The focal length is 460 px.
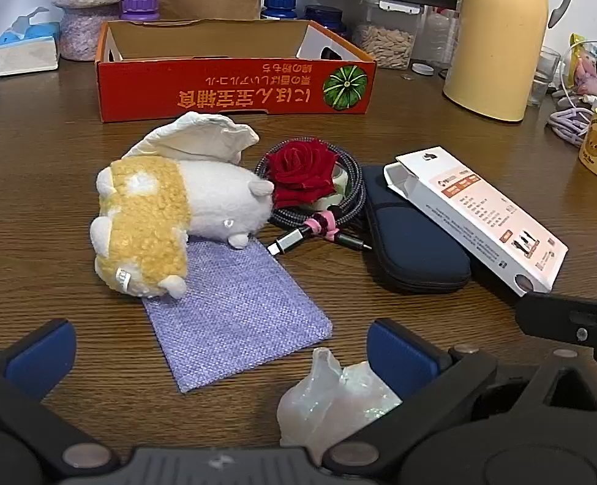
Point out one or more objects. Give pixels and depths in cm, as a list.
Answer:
- glossy yellow thermos jug (507,21): 53.8 cm
- fluffy yellow-and-white plush toy (163,218): 25.6 cm

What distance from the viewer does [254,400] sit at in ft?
0.755

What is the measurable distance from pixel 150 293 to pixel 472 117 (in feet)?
1.775

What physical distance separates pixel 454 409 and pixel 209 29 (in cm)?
66.8

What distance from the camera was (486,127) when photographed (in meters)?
0.595

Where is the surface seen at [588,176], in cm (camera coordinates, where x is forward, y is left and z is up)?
(53.3, -40.5, 8.0)

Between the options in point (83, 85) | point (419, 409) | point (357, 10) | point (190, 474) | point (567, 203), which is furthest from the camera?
point (357, 10)

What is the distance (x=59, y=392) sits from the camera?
20.9cm

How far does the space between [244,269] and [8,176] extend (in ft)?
0.807

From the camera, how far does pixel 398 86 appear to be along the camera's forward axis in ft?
2.204

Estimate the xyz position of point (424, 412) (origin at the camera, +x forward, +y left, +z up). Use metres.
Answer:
(0.077, -0.024, -0.031)

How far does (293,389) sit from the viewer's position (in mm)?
184

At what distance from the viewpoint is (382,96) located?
62.5 centimetres

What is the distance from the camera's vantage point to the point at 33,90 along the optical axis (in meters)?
0.514

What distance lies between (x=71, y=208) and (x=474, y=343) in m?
0.315

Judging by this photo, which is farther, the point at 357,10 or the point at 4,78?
the point at 357,10

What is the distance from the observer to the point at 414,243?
1.037 feet
